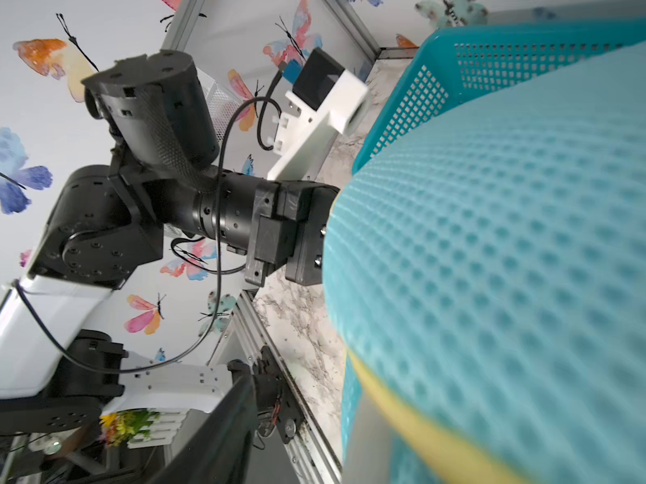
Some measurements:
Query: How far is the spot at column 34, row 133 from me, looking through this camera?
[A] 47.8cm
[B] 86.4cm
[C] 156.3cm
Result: A
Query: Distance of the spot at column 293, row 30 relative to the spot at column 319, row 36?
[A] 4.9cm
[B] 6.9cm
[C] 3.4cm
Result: B
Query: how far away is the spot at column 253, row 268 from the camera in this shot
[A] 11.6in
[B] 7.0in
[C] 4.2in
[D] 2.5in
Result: B
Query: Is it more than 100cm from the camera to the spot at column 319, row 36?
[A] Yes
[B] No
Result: B
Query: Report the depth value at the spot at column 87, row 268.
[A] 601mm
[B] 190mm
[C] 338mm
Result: B
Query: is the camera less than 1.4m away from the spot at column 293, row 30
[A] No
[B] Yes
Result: B
